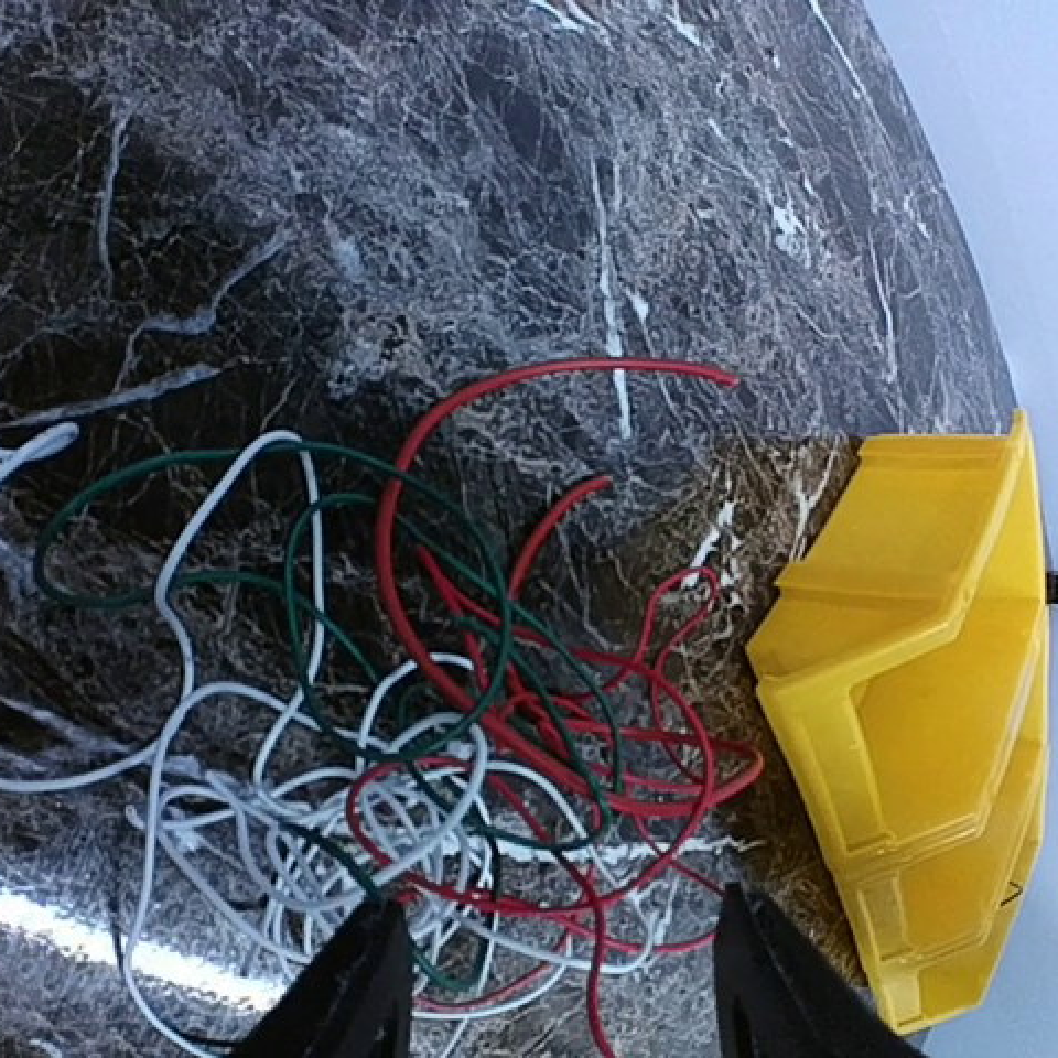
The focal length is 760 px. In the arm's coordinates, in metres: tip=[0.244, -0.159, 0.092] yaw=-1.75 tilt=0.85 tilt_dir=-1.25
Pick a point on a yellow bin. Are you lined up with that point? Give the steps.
Yellow bin: at (898, 651)
Where the gripper would land if lowered straight down: (296, 776)
Error right in the image ≈ 0.165 m
Error up in the image ≈ 0.009 m
Image right, in the arm's axes = (cos(yaw), sin(yaw)) = (cos(-1.75), sin(-1.75)) = (-0.178, -0.984)
Image up, in the arm's axes = (-sin(yaw), cos(yaw)) = (0.984, -0.178)
Move = error right * image right + error up * image up = 0.165 * (-0.178, -0.984) + 0.009 * (0.984, -0.178) = (-0.021, -0.164) m
Goal = tip + move = (0.244, -0.159) + (-0.021, -0.164) = (0.223, -0.323) m
Length of the move = sqrt((-0.021)^2 + (-0.164)^2) = 0.165 m
Lined up (within 0.02 m)? 0.165 >= 0.02, so no
